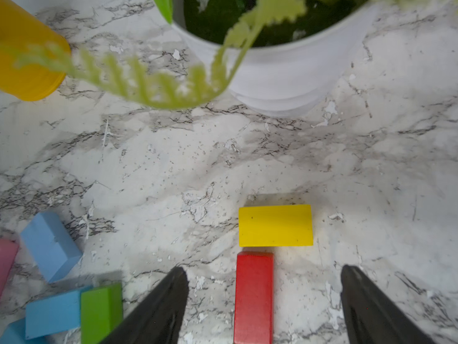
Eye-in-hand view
The camera sees the yellow block @ <275, 225> at a depth of 7 in.
In the real world, the longest dimension of the yellow block @ <275, 225> is about 2 in.
In the real scene, the yellow block @ <275, 225> and the green block @ <101, 300> are separated by 7 in, point to point.
Measured from the camera, the red block @ <252, 329> is 6 in away.
